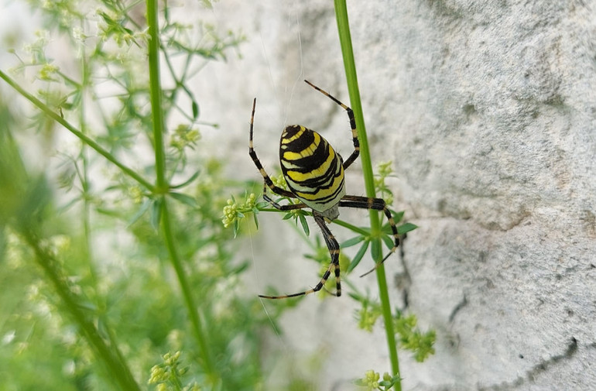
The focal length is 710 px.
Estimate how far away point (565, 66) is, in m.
0.100
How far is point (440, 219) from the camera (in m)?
0.131
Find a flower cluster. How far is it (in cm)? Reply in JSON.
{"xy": [381, 183], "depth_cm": 12.0}
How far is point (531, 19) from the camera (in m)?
0.102
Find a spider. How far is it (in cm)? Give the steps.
Location: (318, 185)
Endpoints: (306, 81), (340, 295)
Span in pixels = sqrt((340 - 306)**2 + (295 - 81)**2) = 217 px
Actual span ~ 3.6 cm
Depth = focal length * actual span / span in pixels = 710 * 3.6 / 217 = 11.8 cm
